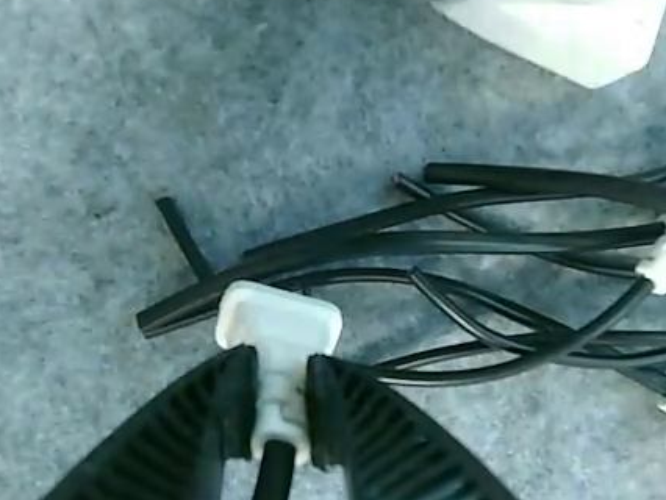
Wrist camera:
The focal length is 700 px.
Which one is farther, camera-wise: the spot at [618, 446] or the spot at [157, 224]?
The spot at [618, 446].
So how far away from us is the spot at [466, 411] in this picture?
Around 6.9 inches.
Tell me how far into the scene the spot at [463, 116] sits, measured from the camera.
Around 6.6 inches.
